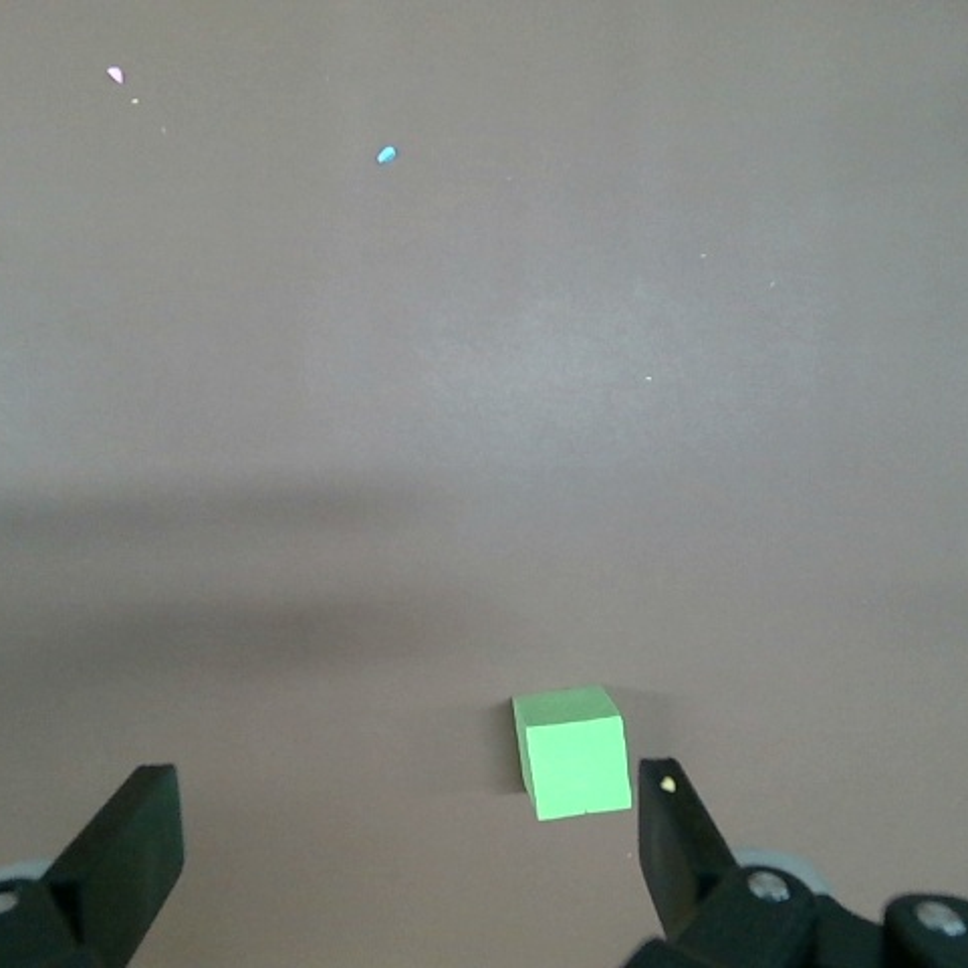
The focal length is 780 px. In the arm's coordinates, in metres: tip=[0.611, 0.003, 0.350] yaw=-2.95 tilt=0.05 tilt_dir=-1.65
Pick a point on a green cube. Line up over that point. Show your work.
Green cube: at (571, 727)
Going straight down, the gripper lands at: (434, 541)
Offset right in the image ≈ 0.082 m
Offset up in the image ≈ -0.107 m
Image right, in the arm's axes = (cos(yaw), sin(yaw)) = (cos(-2.95), sin(-2.95)) = (-0.982, -0.190)
Image up, in the arm's axes = (-sin(yaw), cos(yaw)) = (0.190, -0.982)
Move = offset right × image right + offset up × image up = 0.082 × (-0.982, -0.190) + (-0.107) × (0.190, -0.982) = (-0.101, 0.089) m
Target = tip + move = (0.611, 0.003) + (-0.101, 0.089) = (0.510, 0.092) m
Distance to move = √((-0.101)² + 0.089²) = 0.135 m
Already lined up (within 0.02 m)? 0.135 ≥ 0.02, so no
